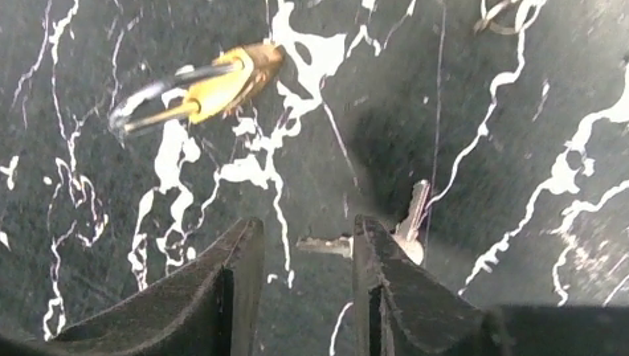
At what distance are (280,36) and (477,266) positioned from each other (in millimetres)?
104

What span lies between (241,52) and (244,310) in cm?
8.5

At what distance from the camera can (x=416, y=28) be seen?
0.591 ft

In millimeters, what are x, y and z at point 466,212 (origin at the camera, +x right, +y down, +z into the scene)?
(51, 11, 192)

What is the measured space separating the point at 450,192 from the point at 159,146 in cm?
11.2

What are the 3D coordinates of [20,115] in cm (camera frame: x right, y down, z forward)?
(-12.3, -2.6, 24.3)

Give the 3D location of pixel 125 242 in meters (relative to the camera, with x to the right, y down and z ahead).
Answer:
(-0.079, 0.027, 0.244)

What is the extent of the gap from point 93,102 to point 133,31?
0.116 ft

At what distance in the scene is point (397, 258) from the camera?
11.0 centimetres

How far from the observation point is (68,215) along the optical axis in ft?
0.821

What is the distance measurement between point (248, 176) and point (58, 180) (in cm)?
8.9

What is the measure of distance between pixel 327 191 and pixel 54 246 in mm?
133

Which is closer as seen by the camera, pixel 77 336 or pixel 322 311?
pixel 77 336

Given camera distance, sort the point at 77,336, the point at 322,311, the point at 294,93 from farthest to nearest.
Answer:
the point at 322,311 > the point at 294,93 > the point at 77,336

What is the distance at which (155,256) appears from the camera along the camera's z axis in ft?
0.789

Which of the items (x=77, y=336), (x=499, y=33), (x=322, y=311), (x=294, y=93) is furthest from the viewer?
(x=322, y=311)

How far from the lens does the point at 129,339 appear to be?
0.235 feet

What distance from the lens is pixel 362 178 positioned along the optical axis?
0.201 meters

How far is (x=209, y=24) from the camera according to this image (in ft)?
0.667

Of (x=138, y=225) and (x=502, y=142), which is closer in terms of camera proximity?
(x=502, y=142)

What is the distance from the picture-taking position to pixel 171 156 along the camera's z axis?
0.224m

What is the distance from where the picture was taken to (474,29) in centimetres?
17.4

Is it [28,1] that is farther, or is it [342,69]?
[28,1]
